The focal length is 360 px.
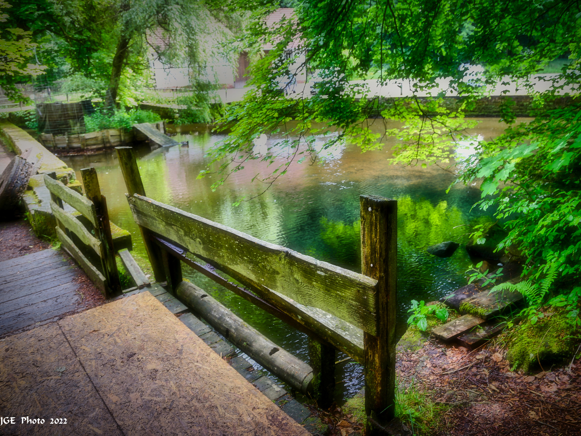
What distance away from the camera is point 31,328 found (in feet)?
9.87

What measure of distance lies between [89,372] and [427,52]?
4.47m

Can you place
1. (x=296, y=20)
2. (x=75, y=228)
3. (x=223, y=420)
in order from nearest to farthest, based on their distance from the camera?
1. (x=223, y=420)
2. (x=75, y=228)
3. (x=296, y=20)

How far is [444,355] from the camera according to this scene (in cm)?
340

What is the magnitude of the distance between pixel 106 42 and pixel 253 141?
46.6 feet

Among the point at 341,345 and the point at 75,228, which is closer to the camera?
the point at 341,345

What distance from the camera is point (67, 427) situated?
1.98m

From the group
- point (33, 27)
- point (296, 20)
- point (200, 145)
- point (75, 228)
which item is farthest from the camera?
point (200, 145)

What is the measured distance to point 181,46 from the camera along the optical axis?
12395 mm

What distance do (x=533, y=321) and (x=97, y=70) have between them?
1821cm

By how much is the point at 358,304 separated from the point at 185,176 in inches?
412

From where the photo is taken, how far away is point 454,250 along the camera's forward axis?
20.5ft

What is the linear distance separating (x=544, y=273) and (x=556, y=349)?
2.82 ft

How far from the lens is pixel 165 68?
13654 millimetres

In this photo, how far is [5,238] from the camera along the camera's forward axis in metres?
5.86

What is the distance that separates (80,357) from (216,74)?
12810 mm

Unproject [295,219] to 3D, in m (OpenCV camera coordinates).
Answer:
(0.13, 0.04, 8.00)

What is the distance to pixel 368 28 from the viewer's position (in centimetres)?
424

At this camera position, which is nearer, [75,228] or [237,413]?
[237,413]

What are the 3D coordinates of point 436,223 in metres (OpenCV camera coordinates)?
(3.08, 0.12, 7.41)

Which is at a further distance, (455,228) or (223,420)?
(455,228)

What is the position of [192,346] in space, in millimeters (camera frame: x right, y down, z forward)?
(-694, 909, 2565)

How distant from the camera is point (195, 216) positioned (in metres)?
2.74
